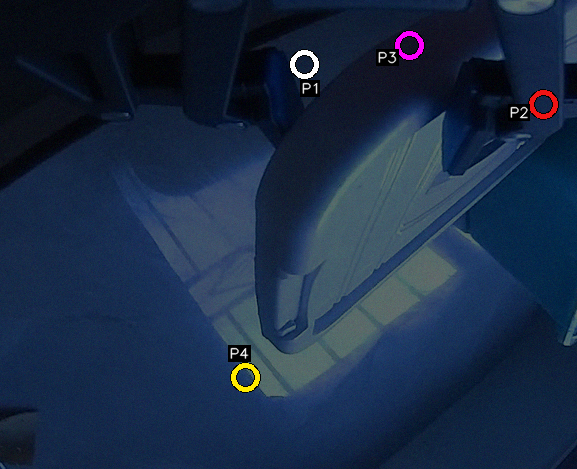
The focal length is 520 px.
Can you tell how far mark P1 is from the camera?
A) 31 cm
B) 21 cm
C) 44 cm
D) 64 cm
A
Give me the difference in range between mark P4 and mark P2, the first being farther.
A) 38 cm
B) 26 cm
A
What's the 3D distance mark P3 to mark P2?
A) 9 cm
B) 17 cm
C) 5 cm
C
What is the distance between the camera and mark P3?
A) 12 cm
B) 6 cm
A
